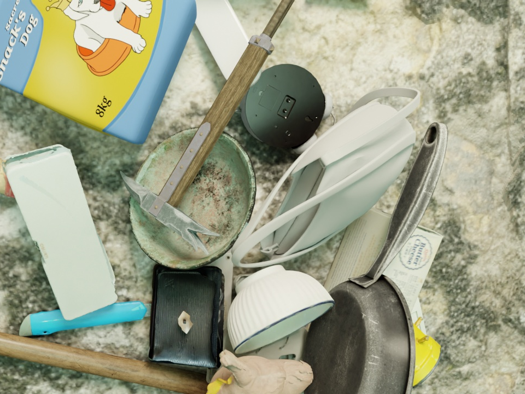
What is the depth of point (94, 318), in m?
0.60
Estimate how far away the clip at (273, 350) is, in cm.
61.0
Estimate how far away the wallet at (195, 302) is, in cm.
58.8
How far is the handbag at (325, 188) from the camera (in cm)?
51.6
